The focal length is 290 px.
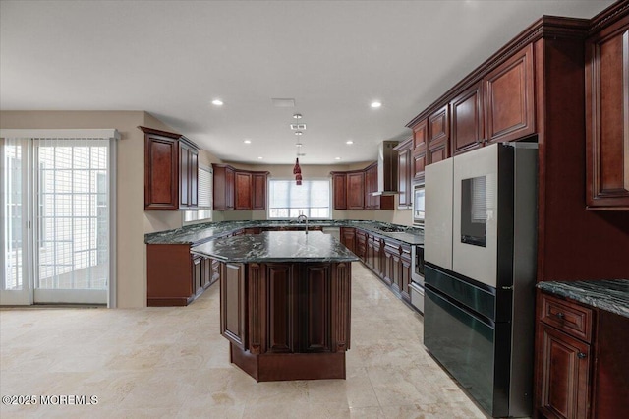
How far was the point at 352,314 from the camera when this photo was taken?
361 centimetres

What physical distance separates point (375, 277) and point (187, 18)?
4785mm

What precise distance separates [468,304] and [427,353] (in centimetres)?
89

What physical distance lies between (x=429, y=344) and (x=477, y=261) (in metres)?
1.08

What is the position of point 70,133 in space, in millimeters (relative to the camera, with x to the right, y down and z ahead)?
(-3164, -987, 3729)

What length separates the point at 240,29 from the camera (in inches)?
81.0

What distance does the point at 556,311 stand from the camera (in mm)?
1642

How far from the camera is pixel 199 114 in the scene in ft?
12.7

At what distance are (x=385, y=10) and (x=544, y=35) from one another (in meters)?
0.97

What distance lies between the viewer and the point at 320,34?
211 centimetres

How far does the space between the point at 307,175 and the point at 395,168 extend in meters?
3.25

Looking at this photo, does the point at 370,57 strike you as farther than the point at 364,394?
Yes

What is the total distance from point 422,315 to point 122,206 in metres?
4.06

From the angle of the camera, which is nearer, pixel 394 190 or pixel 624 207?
pixel 624 207

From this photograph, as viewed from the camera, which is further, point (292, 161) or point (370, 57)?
point (292, 161)

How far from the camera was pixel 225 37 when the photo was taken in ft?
7.06

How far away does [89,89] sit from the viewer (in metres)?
3.07

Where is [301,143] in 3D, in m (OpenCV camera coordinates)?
(-0.25, -1.27, 5.51)

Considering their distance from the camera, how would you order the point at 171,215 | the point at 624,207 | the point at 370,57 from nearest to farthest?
the point at 624,207 → the point at 370,57 → the point at 171,215

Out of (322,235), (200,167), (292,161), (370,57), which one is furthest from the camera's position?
(292,161)

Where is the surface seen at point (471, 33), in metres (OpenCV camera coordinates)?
(1.14, -1.27, 2.09)

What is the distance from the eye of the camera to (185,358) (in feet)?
8.39

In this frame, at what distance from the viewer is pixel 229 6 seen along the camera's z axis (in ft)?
5.97
